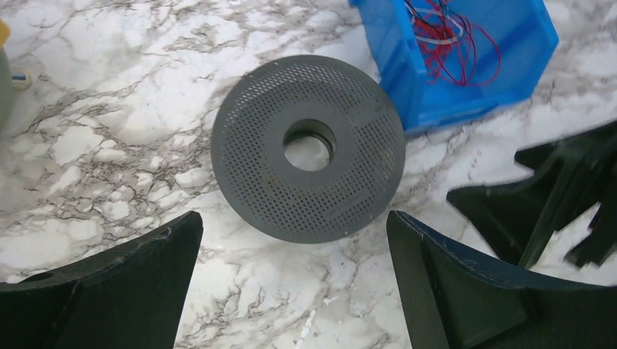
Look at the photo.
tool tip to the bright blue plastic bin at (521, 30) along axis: 0.251 m.
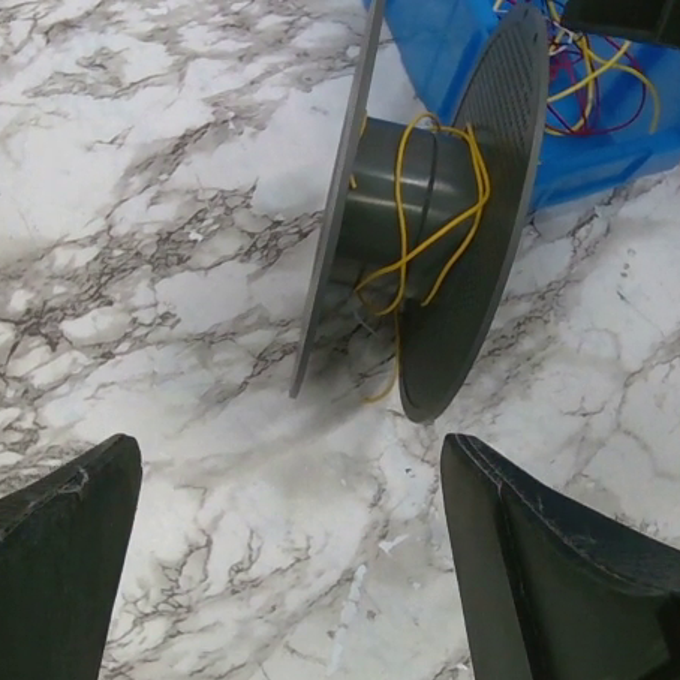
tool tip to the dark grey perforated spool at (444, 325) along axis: 0.121 m.
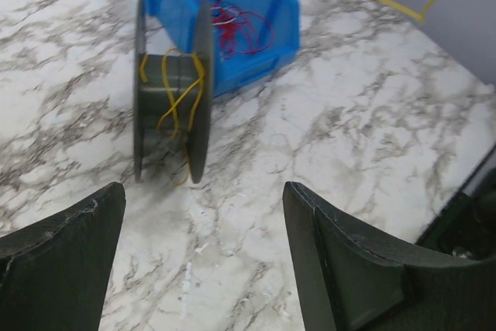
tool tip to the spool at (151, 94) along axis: 0.167 m.
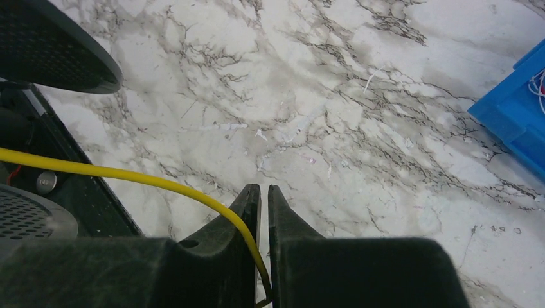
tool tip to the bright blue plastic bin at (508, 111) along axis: 0.090 m.
